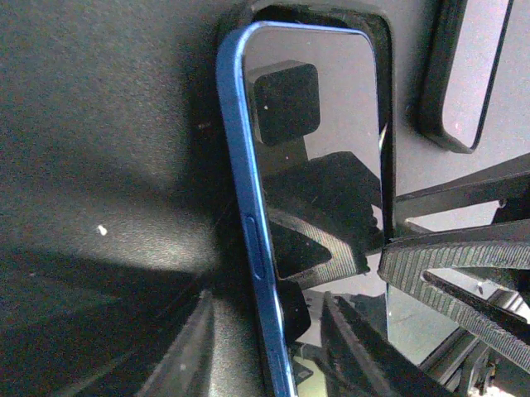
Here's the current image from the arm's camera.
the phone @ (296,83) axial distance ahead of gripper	19 millimetres
